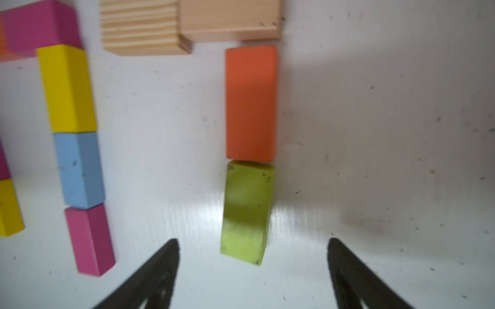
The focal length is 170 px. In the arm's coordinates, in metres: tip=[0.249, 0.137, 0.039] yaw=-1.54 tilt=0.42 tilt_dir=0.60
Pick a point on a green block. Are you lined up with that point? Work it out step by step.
Green block: pixel (246, 211)
Where the gripper would land: (259, 231)
Offset right in the image ≈ -0.009 m
Offset up in the image ≈ 0.011 m
Image right, in the arm's axes = (cos(yaw), sin(yaw)) = (cos(-1.54), sin(-1.54)) = (0.031, -1.000)
Image up, in the arm's axes = (-sin(yaw), cos(yaw)) = (1.000, 0.031)
Move = offset right * image right + offset up * image up = -0.009 * (0.031, -1.000) + 0.011 * (1.000, 0.031) = (0.011, 0.009) m
New position = tip + move = (0.249, 0.137) + (0.011, 0.009) = (0.260, 0.146) m
Distance to move = sqrt(0.011^2 + 0.009^2) = 0.014 m
Lined up (within 0.02 m)? 0.014 < 0.02, so yes
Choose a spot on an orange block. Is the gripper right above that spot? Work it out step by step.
Orange block: pixel (250, 103)
Where the gripper would land: (259, 231)
Offset right in the image ≈ -0.006 m
Offset up in the image ≈ 0.076 m
Image right, in the arm's axes = (cos(yaw), sin(yaw)) = (cos(-1.54), sin(-1.54)) = (0.031, -1.000)
Image up, in the arm's axes = (-sin(yaw), cos(yaw)) = (1.000, 0.031)
Move = offset right * image right + offset up * image up = -0.006 * (0.031, -1.000) + 0.076 * (1.000, 0.031) = (0.076, 0.008) m
New position = tip + move = (0.249, 0.137) + (0.076, 0.008) = (0.325, 0.145) m
Distance to move = sqrt(0.076^2 + 0.008^2) = 0.076 m
Lined up (within 0.02 m)? 0.076 >= 0.02, so no
